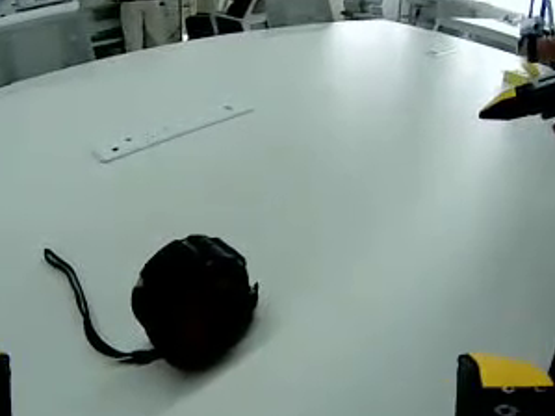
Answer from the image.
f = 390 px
the point at [361, 264] distance from lens = 0.381 meters
camera-nearest of the point at [158, 51] and the point at [184, 387] = the point at [184, 387]
distance from the point at [158, 51] to the point at [8, 4] = 4.524 meters
the point at [8, 4] distance from viewpoint = 3.666 meters
distance from the point at [505, 351] to the point at [361, 264] = 0.169 meters
depth of the point at [407, 34] = 1.653 meters
camera-to-point at [505, 351] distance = 0.290 meters
